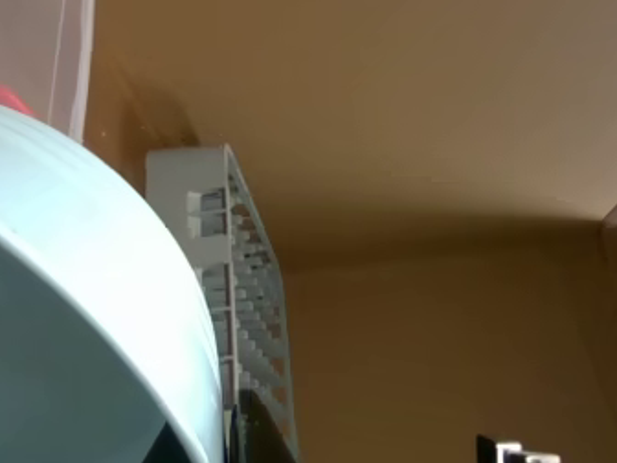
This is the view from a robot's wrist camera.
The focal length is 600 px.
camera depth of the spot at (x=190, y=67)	67 centimeters
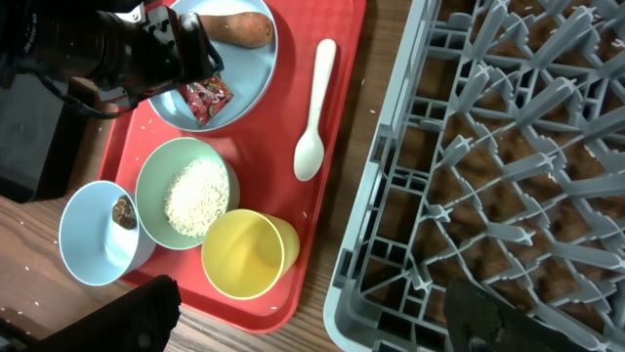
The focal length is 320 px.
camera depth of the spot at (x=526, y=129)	28 centimeters
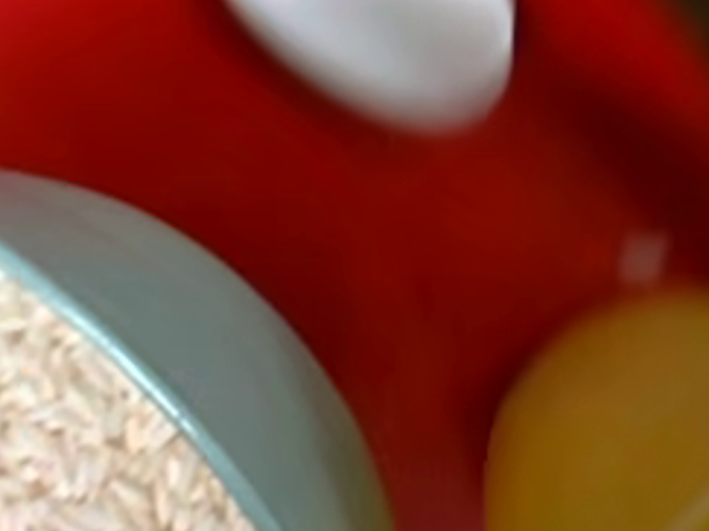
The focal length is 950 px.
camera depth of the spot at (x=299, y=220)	15 centimeters
